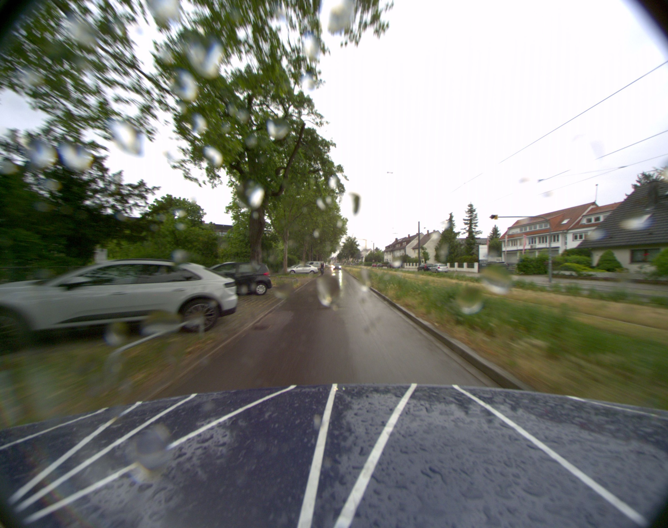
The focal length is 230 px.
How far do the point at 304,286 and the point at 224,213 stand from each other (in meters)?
12.2

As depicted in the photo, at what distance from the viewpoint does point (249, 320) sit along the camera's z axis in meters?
7.16

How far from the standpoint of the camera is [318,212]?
25.4 meters

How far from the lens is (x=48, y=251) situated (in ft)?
26.8

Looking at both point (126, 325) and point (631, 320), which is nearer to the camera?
point (126, 325)

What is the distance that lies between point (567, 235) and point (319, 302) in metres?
59.7

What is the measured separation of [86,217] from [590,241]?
38.3 metres

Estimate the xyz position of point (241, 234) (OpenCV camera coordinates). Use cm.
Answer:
(-1081, -371, 2706)

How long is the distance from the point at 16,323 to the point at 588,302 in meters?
16.8

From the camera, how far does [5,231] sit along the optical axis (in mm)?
7739

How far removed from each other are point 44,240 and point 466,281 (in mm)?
23596

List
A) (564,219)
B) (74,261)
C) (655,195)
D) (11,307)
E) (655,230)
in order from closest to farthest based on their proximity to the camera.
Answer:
(11,307)
(74,261)
(655,230)
(655,195)
(564,219)

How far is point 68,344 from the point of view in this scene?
13.5ft

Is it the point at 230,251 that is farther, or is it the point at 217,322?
the point at 230,251

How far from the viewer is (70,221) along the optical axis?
839 centimetres

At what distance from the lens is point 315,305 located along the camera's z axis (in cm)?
939

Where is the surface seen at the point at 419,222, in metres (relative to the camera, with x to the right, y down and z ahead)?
(19.94, -10.41, 55.30)

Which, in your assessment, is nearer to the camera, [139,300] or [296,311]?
[139,300]

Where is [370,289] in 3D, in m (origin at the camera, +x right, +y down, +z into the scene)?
(2.06, 1.32, 13.72)

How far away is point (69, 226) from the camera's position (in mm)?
8845

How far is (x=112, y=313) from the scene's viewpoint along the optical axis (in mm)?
4449

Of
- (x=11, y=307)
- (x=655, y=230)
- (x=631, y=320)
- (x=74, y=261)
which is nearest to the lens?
(x=11, y=307)

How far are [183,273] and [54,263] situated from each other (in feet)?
22.0
